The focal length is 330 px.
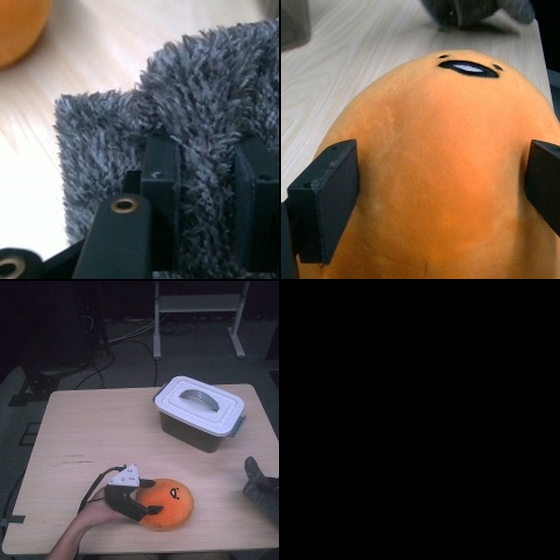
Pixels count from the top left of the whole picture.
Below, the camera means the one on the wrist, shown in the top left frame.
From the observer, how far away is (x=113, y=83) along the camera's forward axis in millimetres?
248

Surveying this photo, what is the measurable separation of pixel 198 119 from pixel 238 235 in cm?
3.1

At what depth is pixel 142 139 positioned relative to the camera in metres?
0.09

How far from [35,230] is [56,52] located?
0.14m

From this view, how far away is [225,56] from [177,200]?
3.9cm

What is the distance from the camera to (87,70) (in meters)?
0.26

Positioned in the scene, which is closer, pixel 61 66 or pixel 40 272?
pixel 40 272

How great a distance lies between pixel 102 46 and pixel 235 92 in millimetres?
201

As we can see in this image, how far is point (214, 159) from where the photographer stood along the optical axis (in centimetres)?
8.5

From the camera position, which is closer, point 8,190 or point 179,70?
point 179,70

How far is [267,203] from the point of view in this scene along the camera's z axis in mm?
71

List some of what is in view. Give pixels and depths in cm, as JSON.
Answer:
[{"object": "fuzzy grey cloth", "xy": [249, 90], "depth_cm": 8.7}]

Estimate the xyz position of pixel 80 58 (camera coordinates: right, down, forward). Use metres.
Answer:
(-0.046, -0.064, 0.263)

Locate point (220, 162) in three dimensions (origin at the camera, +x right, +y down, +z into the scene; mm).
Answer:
(21, 6, 85)

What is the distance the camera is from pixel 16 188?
214 mm

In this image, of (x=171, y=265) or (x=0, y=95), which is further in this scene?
(x=0, y=95)

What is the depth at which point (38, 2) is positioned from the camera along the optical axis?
226 millimetres

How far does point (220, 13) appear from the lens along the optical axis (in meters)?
0.28
